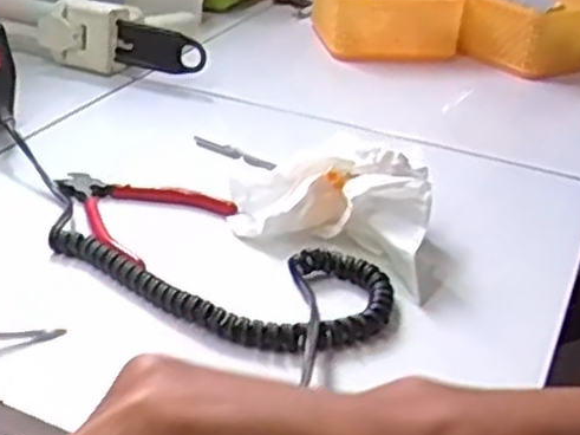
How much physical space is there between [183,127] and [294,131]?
10.9cm

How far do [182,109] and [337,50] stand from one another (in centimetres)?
20.5

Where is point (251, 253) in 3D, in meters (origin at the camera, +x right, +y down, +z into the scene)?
(-0.024, 0.022, 0.533)

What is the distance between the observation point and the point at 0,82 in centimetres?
62.9

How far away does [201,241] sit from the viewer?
0.553 meters

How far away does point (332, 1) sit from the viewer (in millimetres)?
844

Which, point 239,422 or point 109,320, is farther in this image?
point 109,320

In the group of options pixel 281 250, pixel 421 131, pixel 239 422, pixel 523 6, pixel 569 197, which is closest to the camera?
pixel 239 422

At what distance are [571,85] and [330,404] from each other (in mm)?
652

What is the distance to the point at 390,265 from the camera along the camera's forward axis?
510mm

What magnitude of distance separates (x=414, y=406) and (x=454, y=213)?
0.497m

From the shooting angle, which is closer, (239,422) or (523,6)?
(239,422)

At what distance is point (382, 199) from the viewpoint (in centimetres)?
51.1

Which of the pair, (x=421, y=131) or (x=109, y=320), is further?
(x=421, y=131)

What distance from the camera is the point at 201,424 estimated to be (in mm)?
223

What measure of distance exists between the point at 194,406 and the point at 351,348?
229mm

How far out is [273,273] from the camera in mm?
528

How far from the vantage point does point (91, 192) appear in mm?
568

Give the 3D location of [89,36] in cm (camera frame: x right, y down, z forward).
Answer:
(-17.7, -15.9, 75.5)

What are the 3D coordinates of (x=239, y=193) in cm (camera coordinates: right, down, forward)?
(-3.2, -1.5, 54.4)

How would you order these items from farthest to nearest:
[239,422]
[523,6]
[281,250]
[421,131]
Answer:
[421,131] > [523,6] > [281,250] > [239,422]

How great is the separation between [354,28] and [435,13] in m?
0.077

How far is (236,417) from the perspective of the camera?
22.7 cm
